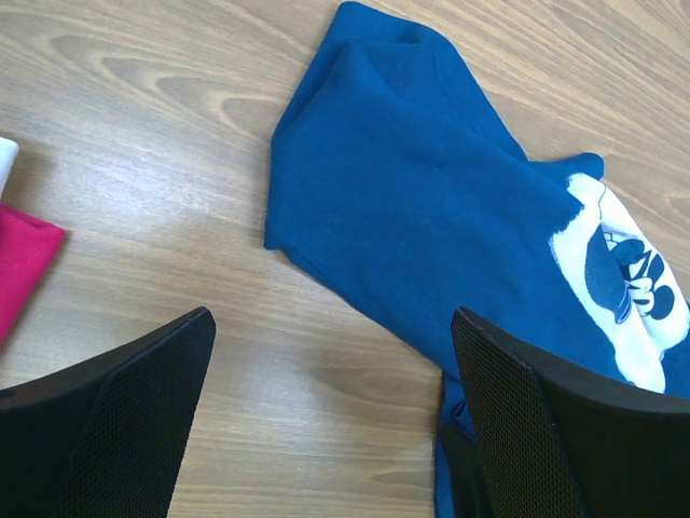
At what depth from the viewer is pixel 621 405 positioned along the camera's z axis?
6.3cm

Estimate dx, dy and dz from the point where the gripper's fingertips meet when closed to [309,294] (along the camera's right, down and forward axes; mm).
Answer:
(-18, 0, 123)

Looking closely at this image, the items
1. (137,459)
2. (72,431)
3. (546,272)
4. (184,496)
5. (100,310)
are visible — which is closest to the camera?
(72,431)

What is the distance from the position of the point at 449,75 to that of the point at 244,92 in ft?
0.469

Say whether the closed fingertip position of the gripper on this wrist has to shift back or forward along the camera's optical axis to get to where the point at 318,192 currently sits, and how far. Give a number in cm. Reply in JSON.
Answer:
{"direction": "forward", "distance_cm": 10.7}

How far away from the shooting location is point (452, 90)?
0.971ft

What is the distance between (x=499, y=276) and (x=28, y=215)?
0.279 metres

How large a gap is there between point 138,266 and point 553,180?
0.269 metres

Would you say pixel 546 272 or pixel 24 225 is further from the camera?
pixel 546 272

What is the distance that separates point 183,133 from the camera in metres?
0.238

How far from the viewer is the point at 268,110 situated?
25.4cm

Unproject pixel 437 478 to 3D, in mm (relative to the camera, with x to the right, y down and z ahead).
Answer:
(68, 163, 318)

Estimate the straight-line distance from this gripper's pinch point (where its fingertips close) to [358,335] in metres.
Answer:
0.142

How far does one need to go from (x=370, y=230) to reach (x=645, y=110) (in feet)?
0.970

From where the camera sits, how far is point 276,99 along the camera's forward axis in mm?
255

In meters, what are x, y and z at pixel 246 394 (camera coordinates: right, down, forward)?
(-0.063, 0.081, 0.262)

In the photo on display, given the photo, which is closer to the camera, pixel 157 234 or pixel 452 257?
pixel 157 234

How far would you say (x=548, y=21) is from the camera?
326 mm

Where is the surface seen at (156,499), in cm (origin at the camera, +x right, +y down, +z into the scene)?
(-4.9, 6.0, 10.6)

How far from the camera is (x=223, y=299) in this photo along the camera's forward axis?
0.831ft

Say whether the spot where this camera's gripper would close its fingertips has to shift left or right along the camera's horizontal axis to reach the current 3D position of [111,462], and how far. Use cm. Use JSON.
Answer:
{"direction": "left", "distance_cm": 4.2}

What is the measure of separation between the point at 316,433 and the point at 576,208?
0.233 metres

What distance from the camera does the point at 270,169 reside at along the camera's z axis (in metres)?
0.247

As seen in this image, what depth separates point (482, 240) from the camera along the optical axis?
0.927 feet

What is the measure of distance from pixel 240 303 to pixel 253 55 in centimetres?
14.8

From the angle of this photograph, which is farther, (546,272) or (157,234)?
(546,272)

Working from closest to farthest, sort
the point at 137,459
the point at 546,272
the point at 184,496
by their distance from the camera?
the point at 137,459 < the point at 184,496 < the point at 546,272
